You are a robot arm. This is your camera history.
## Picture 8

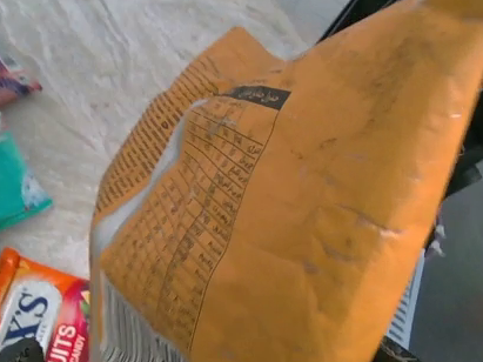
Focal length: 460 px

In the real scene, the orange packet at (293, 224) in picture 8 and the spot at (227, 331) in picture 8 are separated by 2.1 cm, point to point.
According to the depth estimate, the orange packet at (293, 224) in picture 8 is 6.9 cm from the camera.
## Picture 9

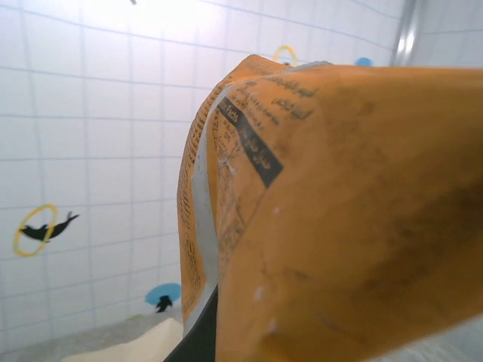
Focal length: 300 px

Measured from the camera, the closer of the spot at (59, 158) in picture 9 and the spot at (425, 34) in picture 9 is the spot at (59, 158) in picture 9.
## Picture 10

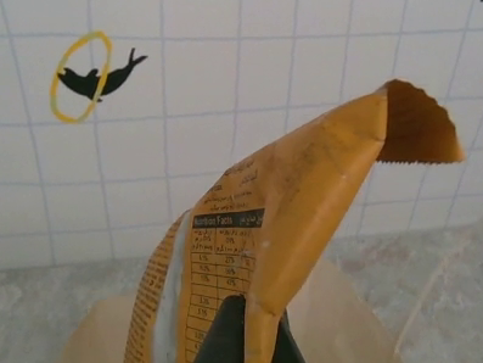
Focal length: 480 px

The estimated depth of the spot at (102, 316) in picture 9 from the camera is 65.1 cm.
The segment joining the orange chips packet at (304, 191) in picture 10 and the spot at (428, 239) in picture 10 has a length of 63.3 cm.
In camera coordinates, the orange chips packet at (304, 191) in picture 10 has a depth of 8.4 cm.
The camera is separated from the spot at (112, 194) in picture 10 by 58.2 cm.
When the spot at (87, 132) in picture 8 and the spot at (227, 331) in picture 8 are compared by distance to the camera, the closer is the spot at (227, 331) in picture 8.
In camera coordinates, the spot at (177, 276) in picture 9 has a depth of 71.3 cm.
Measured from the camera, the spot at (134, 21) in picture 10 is 47.2 cm away.
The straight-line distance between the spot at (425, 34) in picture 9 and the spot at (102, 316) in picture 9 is 103.6 cm.
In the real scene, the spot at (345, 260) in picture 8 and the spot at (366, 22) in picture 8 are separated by 3.4 cm, point to point.
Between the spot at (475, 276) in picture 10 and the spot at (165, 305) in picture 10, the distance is 57.3 cm.
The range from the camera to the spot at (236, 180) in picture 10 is 12.0 cm.
